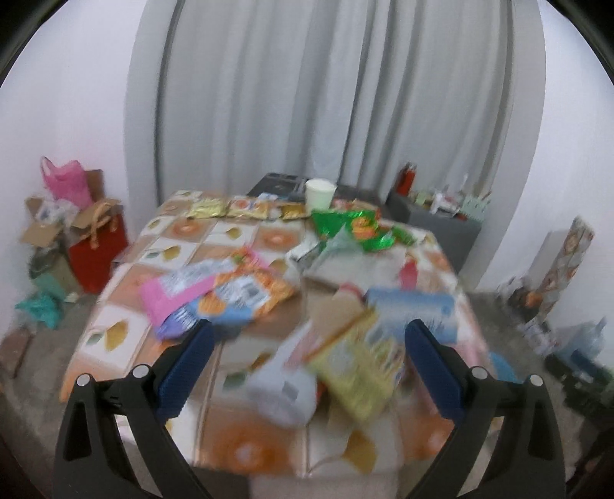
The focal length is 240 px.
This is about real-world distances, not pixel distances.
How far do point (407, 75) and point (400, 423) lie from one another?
1.406 metres

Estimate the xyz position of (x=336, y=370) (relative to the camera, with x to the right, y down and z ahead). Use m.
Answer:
(0.025, 0.095, 0.183)

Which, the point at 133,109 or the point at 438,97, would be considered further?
the point at 438,97

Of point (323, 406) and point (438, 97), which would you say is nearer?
point (323, 406)

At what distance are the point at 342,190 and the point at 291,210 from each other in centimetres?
50.4

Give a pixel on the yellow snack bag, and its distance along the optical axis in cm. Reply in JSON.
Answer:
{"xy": [355, 369], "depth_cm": 19.0}

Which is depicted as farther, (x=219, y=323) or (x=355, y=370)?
(x=219, y=323)

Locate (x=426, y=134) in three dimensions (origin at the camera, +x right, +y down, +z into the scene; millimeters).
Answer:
(693, -718, 1108)

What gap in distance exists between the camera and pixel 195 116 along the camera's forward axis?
0.924 metres

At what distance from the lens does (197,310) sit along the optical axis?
0.256 meters

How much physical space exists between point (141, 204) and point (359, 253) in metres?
1.142

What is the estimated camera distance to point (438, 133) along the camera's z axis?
110.5 centimetres

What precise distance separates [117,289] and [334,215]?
0.455 meters

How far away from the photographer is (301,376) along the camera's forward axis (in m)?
0.172

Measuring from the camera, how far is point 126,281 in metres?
0.285

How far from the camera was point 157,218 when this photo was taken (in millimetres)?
452

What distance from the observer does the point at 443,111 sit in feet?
3.340

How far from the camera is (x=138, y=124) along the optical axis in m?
0.775
